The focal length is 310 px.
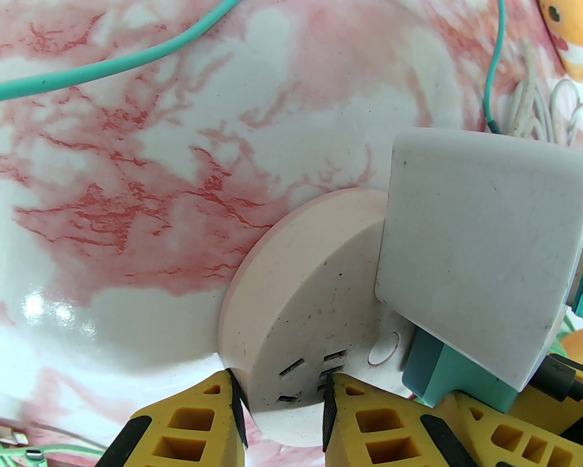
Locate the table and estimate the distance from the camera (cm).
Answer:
(135,136), 7.0 cm

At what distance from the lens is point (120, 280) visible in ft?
0.260

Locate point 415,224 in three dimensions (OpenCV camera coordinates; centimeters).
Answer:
(3.2, -0.3, 6.9)

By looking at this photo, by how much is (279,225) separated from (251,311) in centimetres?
2.8

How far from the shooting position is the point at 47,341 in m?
0.072

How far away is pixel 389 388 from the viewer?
0.109 metres

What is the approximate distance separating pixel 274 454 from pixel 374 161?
15.7 cm

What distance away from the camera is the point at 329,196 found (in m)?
0.097

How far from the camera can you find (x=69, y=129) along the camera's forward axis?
6.1 cm

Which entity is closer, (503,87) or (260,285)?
(260,285)

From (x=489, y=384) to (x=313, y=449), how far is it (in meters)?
0.131

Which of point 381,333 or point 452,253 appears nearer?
point 452,253

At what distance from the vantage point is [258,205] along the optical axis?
92 mm

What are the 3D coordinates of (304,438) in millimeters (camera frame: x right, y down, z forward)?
(8, 77, 97)

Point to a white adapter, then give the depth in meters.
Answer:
(473, 237), 0.055 meters

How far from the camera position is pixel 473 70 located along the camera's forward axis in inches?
4.65

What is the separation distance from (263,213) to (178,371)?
0.206ft

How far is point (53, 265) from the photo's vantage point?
0.068 m

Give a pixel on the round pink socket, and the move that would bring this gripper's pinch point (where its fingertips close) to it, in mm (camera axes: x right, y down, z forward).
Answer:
(309,273), offset (12, -36, -19)

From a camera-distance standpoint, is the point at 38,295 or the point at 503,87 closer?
the point at 38,295
